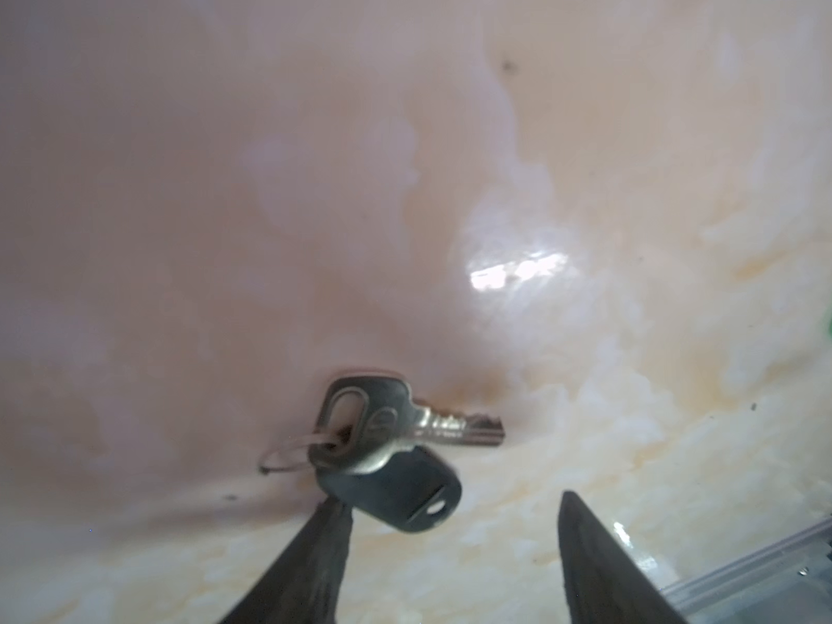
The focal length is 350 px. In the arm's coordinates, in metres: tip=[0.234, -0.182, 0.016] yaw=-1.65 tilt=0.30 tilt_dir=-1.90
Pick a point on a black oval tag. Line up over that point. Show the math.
Black oval tag: pixel (397, 492)
Going straight down, the gripper lands at: (440, 492)
Offset right in the image ≈ -0.011 m
Offset up in the image ≈ 0.005 m
Image right, in the arm's axes = (cos(yaw), sin(yaw)) = (cos(-1.65), sin(-1.65)) = (-0.079, -0.997)
Image up, in the arm's axes = (-sin(yaw), cos(yaw)) = (0.997, -0.079)
Move = offset right × image right + offset up × image up = -0.011 × (-0.079, -0.997) + 0.005 × (0.997, -0.079) = (0.006, 0.011) m
Target = tip + move = (0.234, -0.182) + (0.006, 0.011) = (0.240, -0.171) m
Distance to move = √(0.006² + 0.011²) = 0.013 m
Lined up to begin with (within 0.02 m)? 0.013 < 0.02, so yes
